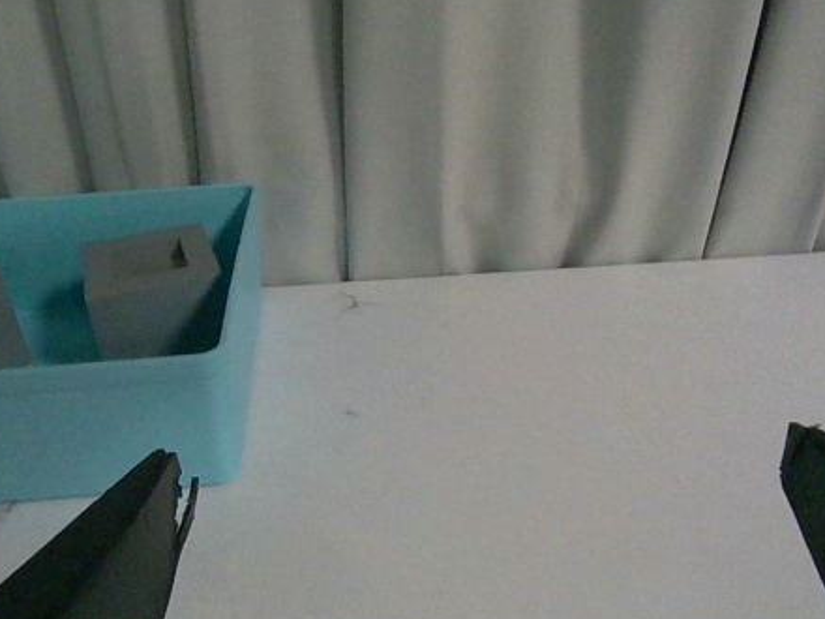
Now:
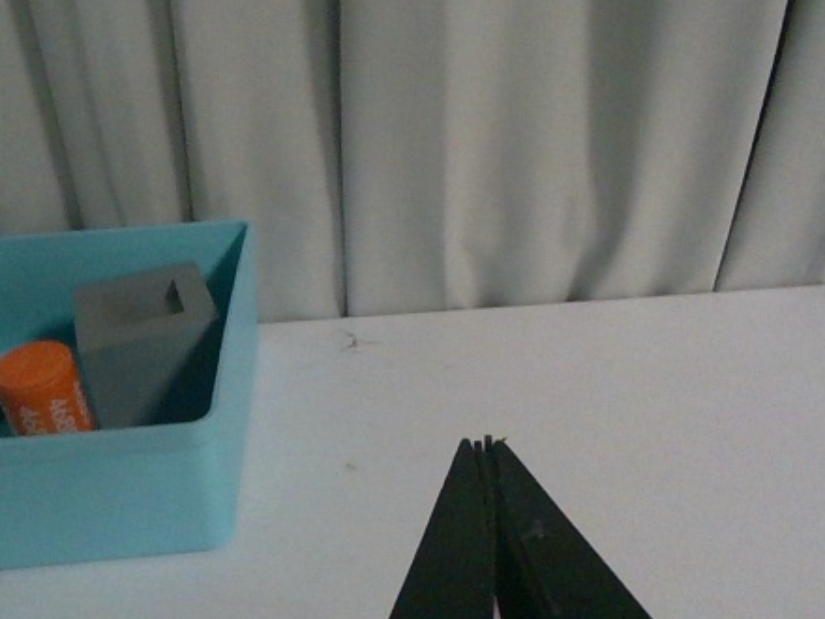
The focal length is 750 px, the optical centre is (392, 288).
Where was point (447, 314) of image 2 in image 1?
[445, 278]
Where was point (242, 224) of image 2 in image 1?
[247, 187]
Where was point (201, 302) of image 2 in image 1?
[206, 258]
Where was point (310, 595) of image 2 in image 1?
[310, 526]
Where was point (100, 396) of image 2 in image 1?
[109, 343]
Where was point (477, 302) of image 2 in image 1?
[473, 268]
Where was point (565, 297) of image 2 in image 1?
[559, 263]
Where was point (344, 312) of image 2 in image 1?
[345, 276]
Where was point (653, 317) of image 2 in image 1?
[642, 286]
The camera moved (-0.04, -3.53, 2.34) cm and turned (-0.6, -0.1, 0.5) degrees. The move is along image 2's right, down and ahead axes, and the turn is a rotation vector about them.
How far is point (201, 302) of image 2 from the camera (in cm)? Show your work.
In image 1: (206, 258)
Lens distortion: small
Corrected for the turn = (206, 258) rotated by (0.6, 0.1, -0.5) degrees = (207, 252)
Disparity in y = 252 − 302 = -50 px
Pixels from centre = 252 − 288 = -36 px
Depth = (focal length × move down − pixels from centre × move ahead) / disparity = (750 × (-3.53) − (-36) × 2.34) / (-50) = (-2647.5 − (-84.24)) / (-50) = -2563.26 / (-50) = 51.3 cm
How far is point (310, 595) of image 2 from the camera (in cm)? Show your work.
In image 1: (310, 526)
Lens distortion: small
Corrected for the turn = (310, 526) rotated by (0.6, 0.1, -0.5) degrees = (314, 518)
Disparity in y = 518 − 595 = -77 px
Pixels from centre = 518 − 288 = 230 px
Depth = (focal length × move down − pixels from centre × move ahead) / disparity = (750 × (-3.53) − 230 × 2.34) / (-77) = (-2647.5 − 538.2) / (-77) = -3185.7 / (-77) = 41.4 cm
